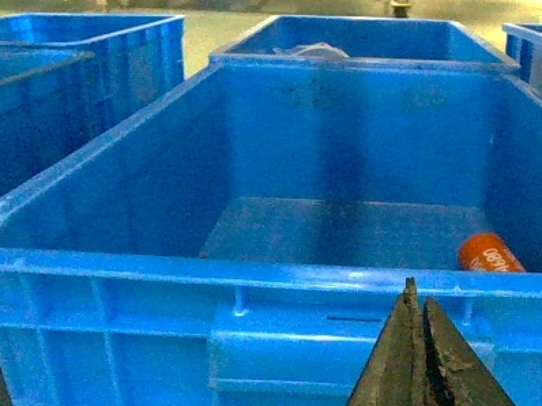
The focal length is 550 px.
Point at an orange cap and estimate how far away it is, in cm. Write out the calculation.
Location: (492, 252)
Endpoints: (459, 252), (509, 252)
Size in the image = 509 - 459 = 50 px
Real size: about 4.3 cm
Distance = focal length * real size / size in the image = 550 * 4.3 / 50 = 47.3 cm
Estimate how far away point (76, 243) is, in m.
0.287
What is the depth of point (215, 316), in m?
0.200
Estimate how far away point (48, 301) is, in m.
0.207
